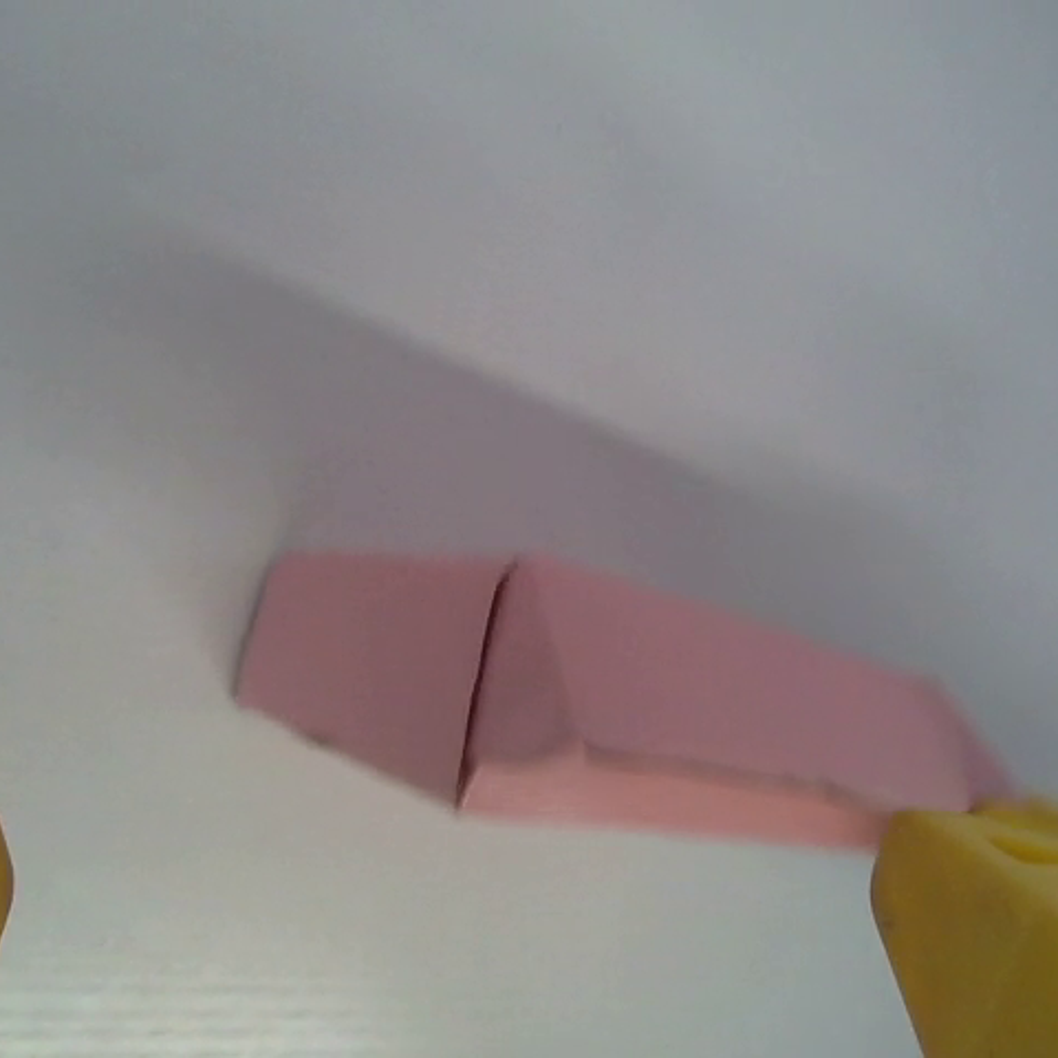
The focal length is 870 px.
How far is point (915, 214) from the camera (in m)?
0.43
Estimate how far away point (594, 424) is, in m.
0.30
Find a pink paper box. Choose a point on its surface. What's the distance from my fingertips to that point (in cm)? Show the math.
Where the fingertips would meet: at (457, 849), depth: about 9.3 cm
Pink paper box: at (527, 688), depth: about 13.7 cm
Ahead = object depth - fingertip depth = 13.7 - 9.3 = 4.4 cm
Right of the fingertips: about 1.2 cm
Down from the fingertips: about -0.9 cm
Total distance = sqrt(ahead^2 + right^2 + down^2) = sqrt(4.4^2 + 1.2^2 + (-0.9)^2) = 4.6 cm
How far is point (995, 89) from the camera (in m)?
0.48
